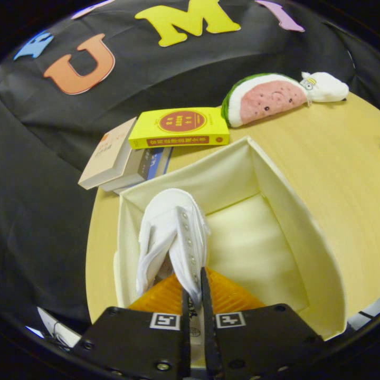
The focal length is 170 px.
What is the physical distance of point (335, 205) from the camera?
0.226 metres

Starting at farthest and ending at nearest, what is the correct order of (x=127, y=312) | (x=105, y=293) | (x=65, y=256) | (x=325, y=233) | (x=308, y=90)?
1. (x=65, y=256)
2. (x=308, y=90)
3. (x=105, y=293)
4. (x=325, y=233)
5. (x=127, y=312)

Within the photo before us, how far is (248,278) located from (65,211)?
861mm

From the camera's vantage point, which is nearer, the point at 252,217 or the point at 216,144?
the point at 252,217

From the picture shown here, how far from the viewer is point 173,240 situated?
13.4 cm

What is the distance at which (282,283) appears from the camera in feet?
0.640

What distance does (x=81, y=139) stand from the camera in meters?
0.675

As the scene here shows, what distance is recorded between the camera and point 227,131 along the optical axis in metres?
0.412

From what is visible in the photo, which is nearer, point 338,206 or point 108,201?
point 338,206

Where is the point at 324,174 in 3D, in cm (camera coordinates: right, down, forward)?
(28.0, -3.9, 27.0)

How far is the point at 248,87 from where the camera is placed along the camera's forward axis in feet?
1.168

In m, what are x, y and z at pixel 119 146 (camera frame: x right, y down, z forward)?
(-0.206, -0.146, 0.452)

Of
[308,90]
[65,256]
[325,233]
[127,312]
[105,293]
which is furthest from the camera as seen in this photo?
[65,256]

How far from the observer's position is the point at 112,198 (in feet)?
1.771

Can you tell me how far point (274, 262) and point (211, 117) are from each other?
45.2cm

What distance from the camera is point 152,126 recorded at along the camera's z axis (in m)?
0.447

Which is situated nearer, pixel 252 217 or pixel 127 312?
pixel 127 312

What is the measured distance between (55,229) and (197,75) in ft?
3.328

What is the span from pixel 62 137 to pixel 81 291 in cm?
92.0

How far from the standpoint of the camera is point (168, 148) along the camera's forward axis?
0.502m

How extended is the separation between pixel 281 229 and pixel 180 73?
2.296ft

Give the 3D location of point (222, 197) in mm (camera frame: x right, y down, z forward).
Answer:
(54, 14, 278)

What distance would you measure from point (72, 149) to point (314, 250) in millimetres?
984
